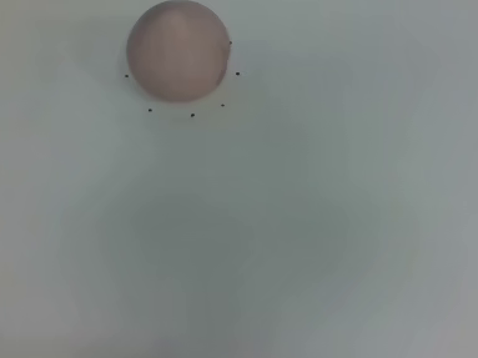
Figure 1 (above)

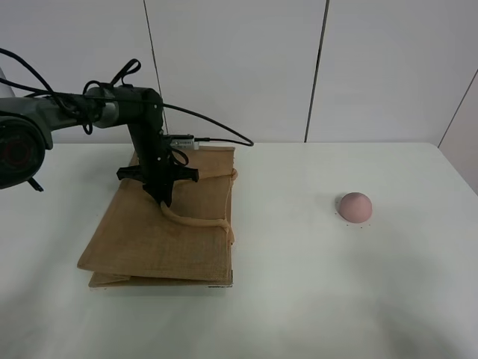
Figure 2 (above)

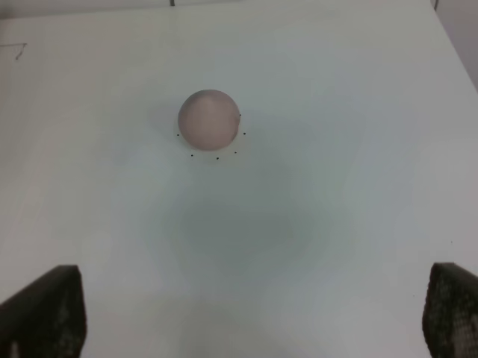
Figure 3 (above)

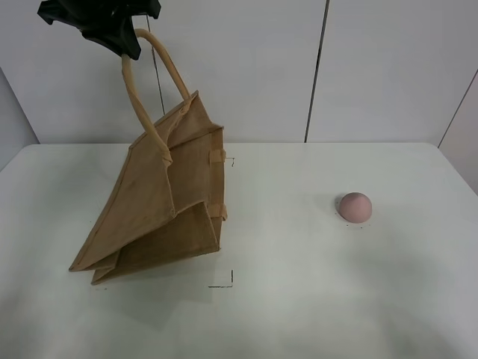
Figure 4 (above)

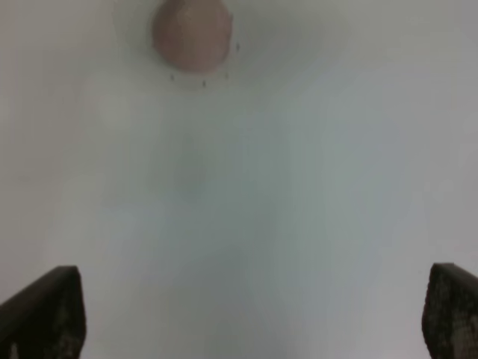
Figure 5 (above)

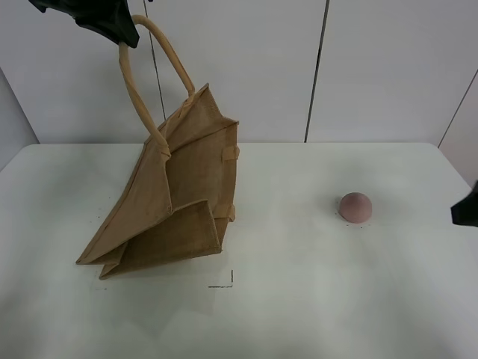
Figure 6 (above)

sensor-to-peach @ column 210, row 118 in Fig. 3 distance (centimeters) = 47.6
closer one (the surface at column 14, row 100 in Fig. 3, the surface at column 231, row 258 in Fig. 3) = surface at column 231, row 258 in Fig. 3
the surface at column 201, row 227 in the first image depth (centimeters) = 44.1
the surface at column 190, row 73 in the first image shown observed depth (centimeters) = 48.0
